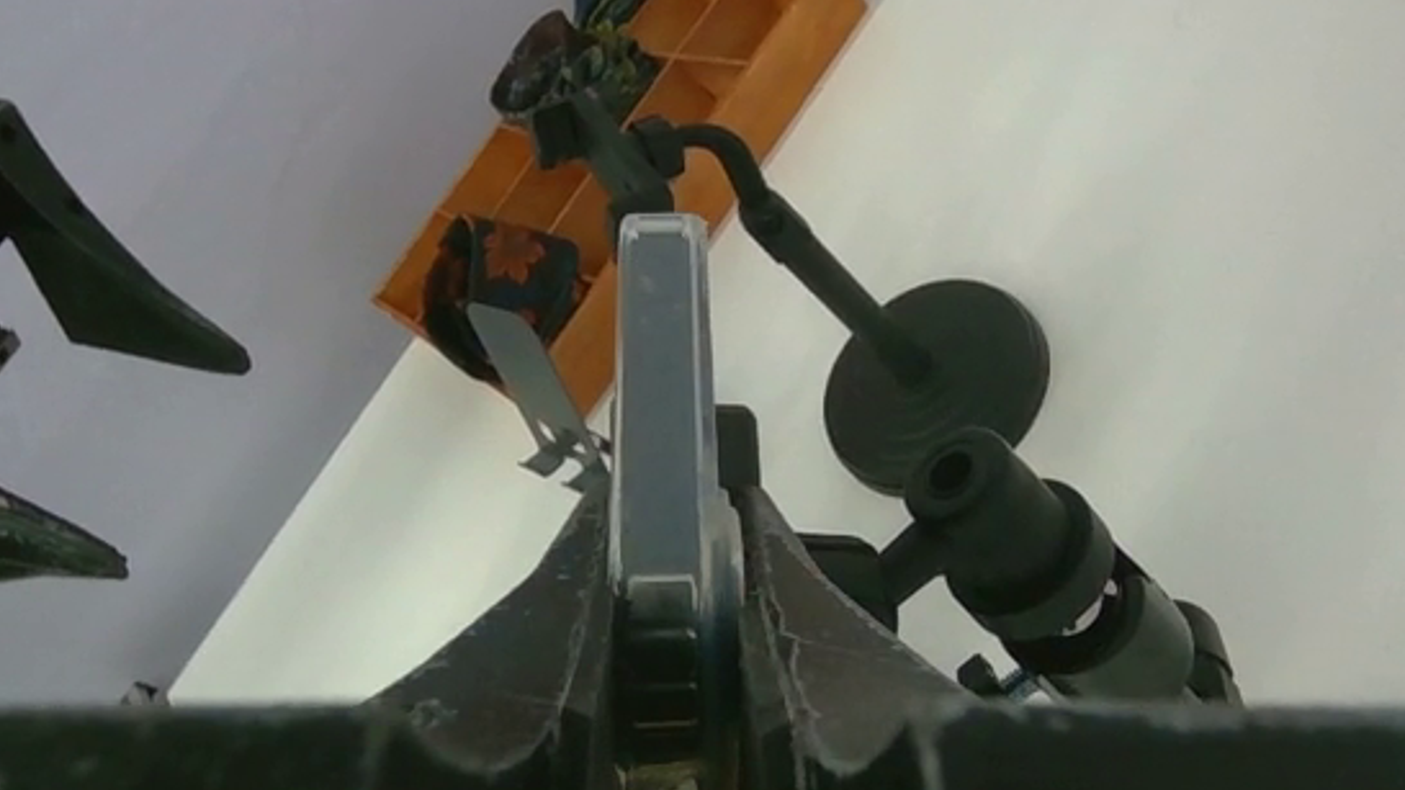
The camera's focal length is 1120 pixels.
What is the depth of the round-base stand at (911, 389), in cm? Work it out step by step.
Real span: about 11.1 cm
Edges: (826, 427), (1040, 332)
Span in pixels = sqrt((1040 - 826)^2 + (427 - 332)^2) = 234 px
Depth = focal length * real span / span in pixels = 1120 * 11.1 / 234 = 53.1 cm
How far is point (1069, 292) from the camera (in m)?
0.513
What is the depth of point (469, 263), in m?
0.701
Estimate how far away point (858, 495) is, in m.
0.529
